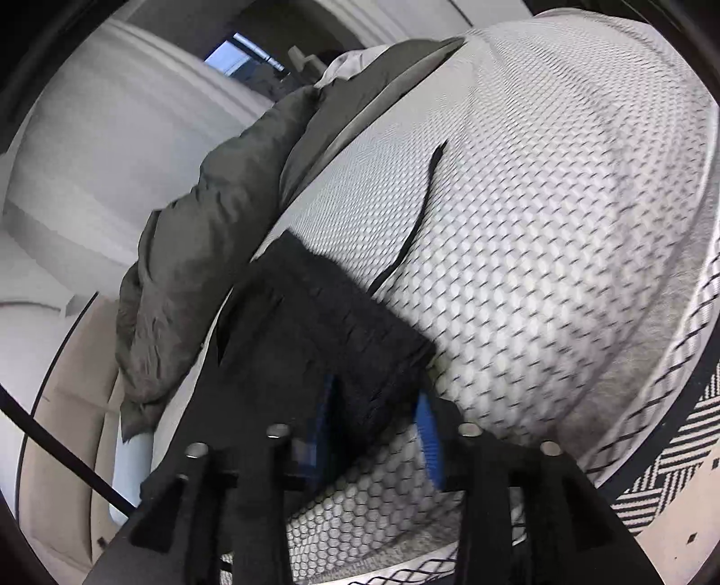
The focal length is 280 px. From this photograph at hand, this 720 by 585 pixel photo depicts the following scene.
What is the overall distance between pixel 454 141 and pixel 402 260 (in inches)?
5.46

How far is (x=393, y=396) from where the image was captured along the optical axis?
0.115 metres

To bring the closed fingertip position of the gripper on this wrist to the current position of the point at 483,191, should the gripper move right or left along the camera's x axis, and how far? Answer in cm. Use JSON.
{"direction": "right", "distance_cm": 7.4}

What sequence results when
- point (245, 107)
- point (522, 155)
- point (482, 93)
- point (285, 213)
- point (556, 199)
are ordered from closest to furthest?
point (556, 199) → point (522, 155) → point (482, 93) → point (285, 213) → point (245, 107)

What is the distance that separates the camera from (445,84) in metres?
0.312

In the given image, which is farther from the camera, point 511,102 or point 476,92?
point 476,92

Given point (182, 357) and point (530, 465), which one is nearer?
point (530, 465)

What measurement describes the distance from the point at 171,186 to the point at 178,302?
1.435 m

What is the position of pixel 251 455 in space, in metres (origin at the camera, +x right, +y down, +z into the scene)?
(-0.034, 0.043, 0.067)

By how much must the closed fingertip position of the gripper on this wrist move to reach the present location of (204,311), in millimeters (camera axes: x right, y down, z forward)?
(-409, -28, 473)

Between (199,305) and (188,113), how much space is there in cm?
152.0

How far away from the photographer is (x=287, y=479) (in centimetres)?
6.4

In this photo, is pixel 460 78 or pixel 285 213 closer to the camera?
pixel 460 78

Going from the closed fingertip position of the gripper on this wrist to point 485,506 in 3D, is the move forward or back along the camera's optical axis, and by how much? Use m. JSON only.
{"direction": "back", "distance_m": 0.081}

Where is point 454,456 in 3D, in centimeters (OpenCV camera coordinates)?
(2.5, 4.4, 7.0)

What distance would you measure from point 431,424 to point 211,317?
680mm

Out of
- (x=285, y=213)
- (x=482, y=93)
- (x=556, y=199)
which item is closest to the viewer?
(x=556, y=199)

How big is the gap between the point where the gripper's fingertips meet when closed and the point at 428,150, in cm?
23.4

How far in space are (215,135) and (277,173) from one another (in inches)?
53.37

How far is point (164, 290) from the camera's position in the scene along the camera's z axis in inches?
22.10

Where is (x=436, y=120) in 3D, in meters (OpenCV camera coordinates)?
(0.080, -0.222, 0.265)

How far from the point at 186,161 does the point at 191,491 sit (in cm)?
200.5

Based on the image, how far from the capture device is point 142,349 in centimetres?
67.6

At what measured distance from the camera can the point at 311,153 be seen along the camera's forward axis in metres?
0.509

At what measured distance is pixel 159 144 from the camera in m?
1.164

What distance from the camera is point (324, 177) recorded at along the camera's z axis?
475 millimetres

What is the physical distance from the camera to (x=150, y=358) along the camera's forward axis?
66.4 centimetres
